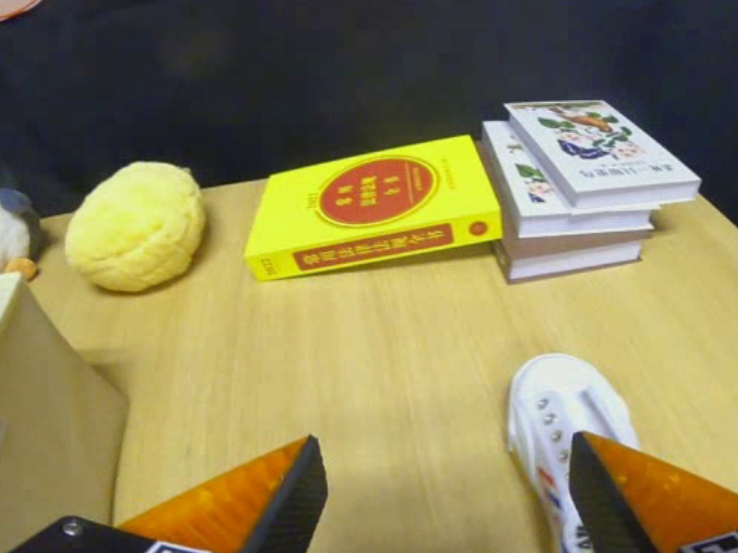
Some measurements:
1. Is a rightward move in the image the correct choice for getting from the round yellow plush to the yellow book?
yes
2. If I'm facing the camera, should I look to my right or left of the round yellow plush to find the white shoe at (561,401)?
left
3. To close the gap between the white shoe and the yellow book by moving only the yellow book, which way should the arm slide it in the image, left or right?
right
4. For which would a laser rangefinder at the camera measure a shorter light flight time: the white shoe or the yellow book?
the white shoe
